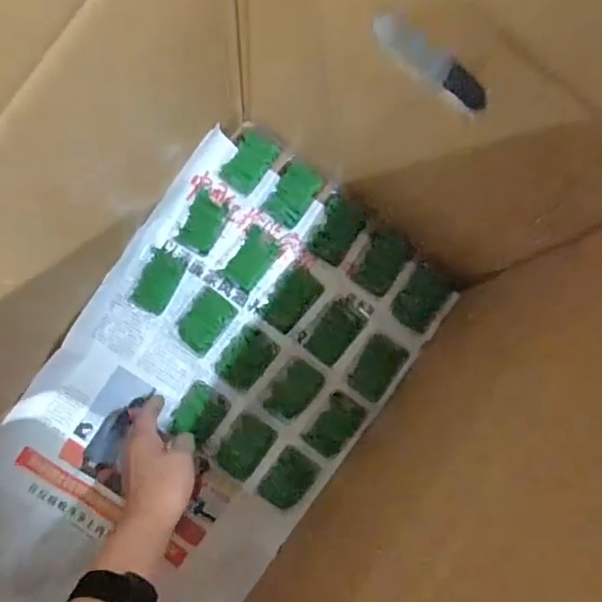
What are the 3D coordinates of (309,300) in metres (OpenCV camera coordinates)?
(0.008, 0.002, 0.569)

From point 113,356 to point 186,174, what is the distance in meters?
0.203

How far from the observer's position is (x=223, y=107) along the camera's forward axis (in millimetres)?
551

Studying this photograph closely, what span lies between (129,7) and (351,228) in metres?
0.308

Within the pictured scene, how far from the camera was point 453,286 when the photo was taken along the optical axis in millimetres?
569

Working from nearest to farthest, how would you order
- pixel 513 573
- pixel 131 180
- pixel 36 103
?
pixel 36 103 → pixel 131 180 → pixel 513 573

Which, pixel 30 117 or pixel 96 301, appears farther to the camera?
pixel 96 301

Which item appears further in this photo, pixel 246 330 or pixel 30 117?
pixel 246 330

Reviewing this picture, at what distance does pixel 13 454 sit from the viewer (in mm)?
513

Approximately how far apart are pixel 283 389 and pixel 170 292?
15.6 cm

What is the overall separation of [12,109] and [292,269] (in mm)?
329

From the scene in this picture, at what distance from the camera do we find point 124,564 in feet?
1.207

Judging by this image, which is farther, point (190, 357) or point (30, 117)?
point (190, 357)

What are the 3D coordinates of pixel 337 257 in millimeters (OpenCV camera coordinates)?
(37, -41, 577)

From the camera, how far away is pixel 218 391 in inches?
21.76

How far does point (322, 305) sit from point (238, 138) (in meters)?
0.200

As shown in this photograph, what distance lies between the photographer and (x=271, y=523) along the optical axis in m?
0.544

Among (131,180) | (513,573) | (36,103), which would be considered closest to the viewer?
(36,103)

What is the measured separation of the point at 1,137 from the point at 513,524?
558 mm

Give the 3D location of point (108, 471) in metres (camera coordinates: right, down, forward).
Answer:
(-0.204, 0.181, 0.539)

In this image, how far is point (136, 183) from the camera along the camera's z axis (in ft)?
1.591

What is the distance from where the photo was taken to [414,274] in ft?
1.893

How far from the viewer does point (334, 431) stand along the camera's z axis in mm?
552
